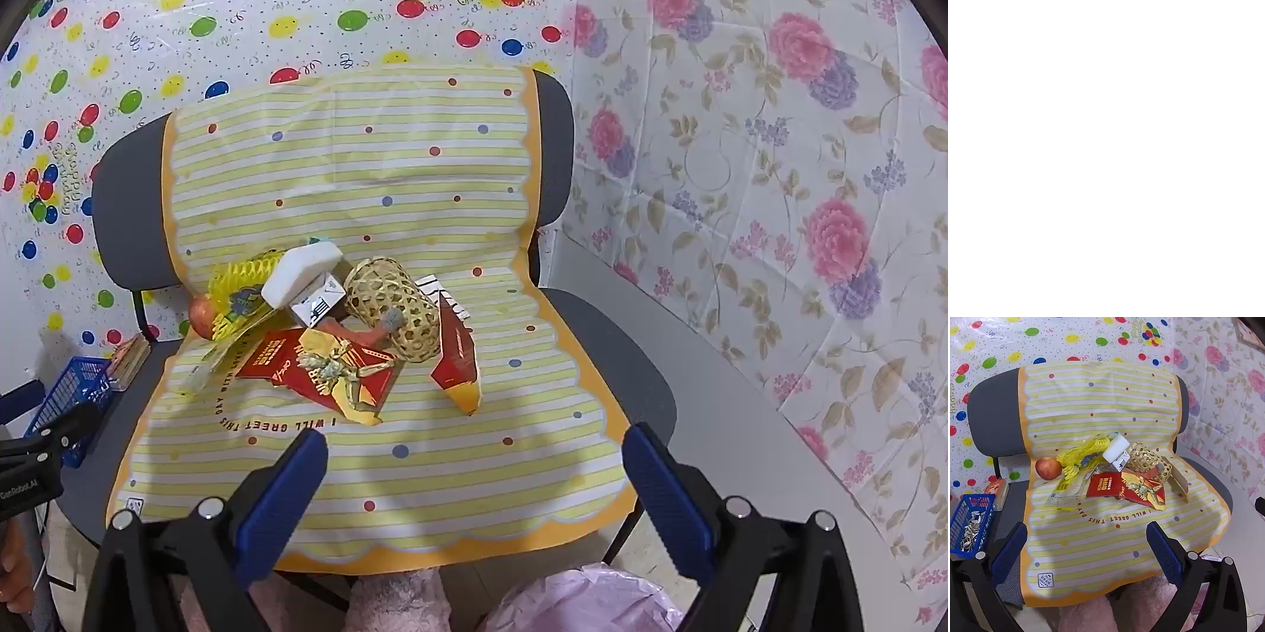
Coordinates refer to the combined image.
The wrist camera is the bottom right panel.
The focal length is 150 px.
I'm wondering whether the apple at pixel (1048, 468) is less wide than 4 centimetres.

no

Could you estimate how far the apple at pixel (1048, 468) is from the camera in centimeters? Reply in plain English.

41.7 centimetres.

